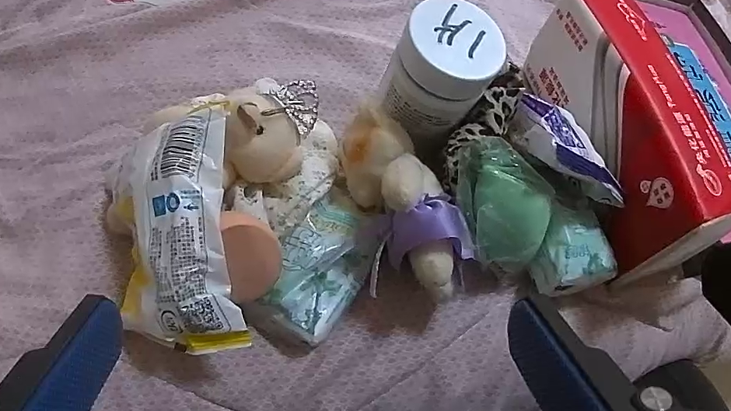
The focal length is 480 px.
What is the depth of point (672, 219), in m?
0.196
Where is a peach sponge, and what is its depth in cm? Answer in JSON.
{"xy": [251, 257], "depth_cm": 19.2}
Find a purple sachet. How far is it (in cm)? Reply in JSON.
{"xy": [562, 144], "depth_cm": 20.1}
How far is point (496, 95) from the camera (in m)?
0.238
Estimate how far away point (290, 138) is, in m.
0.227
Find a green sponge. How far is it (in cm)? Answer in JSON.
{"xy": [504, 214], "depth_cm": 21.6}
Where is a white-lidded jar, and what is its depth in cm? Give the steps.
Location: (442, 74)
Opposite edges: (401, 35), (477, 101)
Apparent span = √((477 - 401)² + (101 - 35)²) = 101 px
Physical span ≈ 4.6 cm
Depth = focal length × physical span / apparent span = 480 × 4.6 / 101 = 21.9 cm
